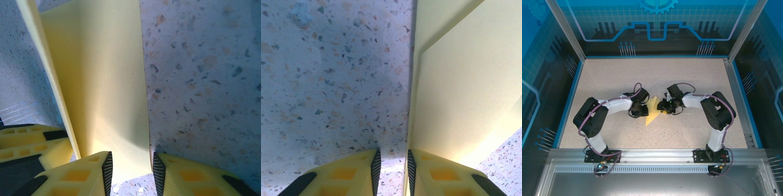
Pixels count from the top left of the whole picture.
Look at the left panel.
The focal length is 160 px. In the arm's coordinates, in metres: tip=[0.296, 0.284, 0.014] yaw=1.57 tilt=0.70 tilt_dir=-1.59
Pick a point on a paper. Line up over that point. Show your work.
Paper: pixel (102, 81)
Where the gripper would land: (141, 151)
Error right in the picture: about -0.030 m
Error up in the picture: about 0.039 m
Picture right, in the arm's axes = (cos(yaw), sin(yaw)) = (cos(1.57), sin(1.57)) = (0.001, 1.000)
Picture up, in the arm's axes = (-sin(yaw), cos(yaw)) = (-1.000, 0.001)
Move = error right * picture right + error up * picture up = -0.030 * (0.001, 1.000) + 0.039 * (-1.000, 0.001) = (-0.039, -0.030) m
Goal = tip + move = (0.296, 0.284) + (-0.039, -0.030) = (0.257, 0.254) m
Length of the move = sqrt((-0.039)^2 + (-0.030)^2) = 0.049 m
Lined up already (within 0.02 m)? 0.049 >= 0.02, so no
